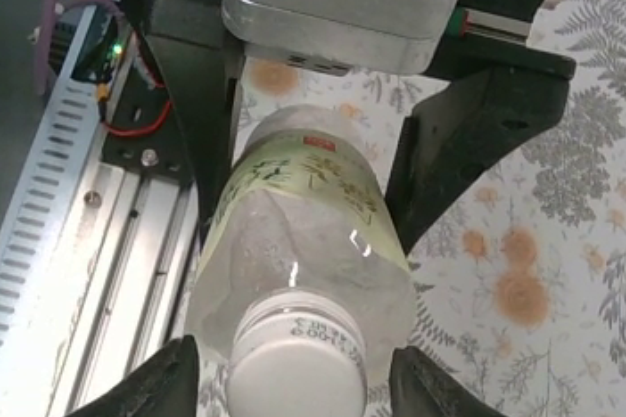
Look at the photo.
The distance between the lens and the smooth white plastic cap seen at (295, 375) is 14.3 cm.
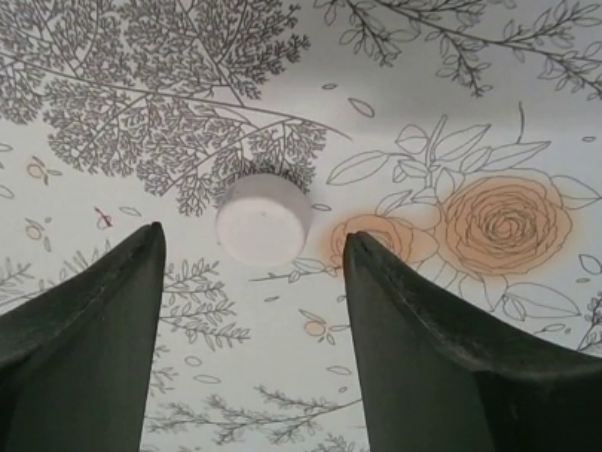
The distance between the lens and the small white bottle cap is 18.4 cm.
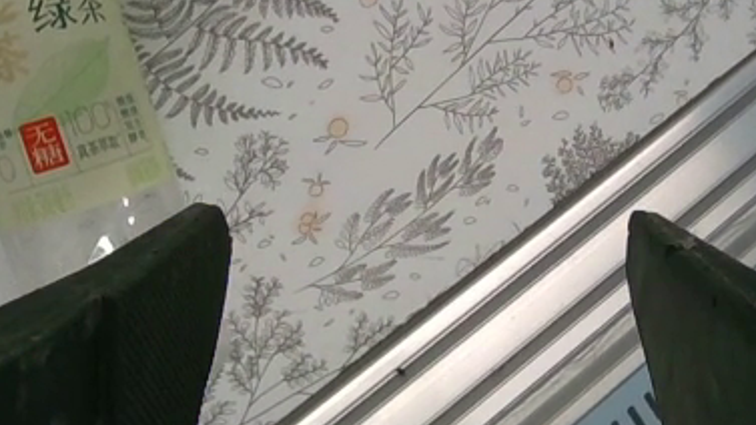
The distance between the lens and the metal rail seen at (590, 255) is 37.2 cm.
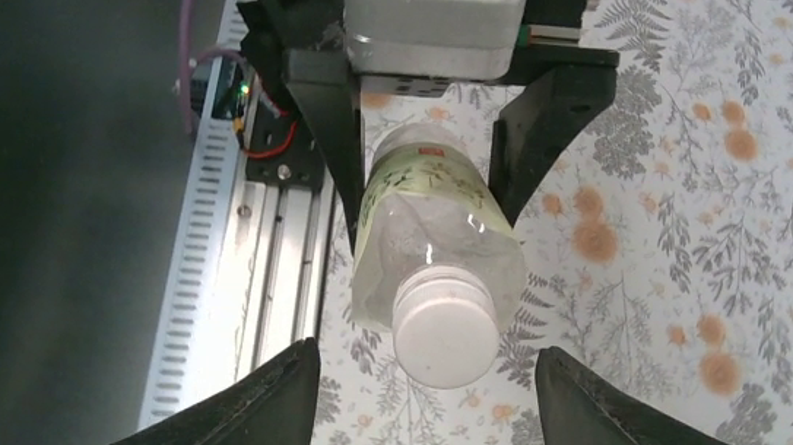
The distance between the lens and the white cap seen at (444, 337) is 15.8 cm.
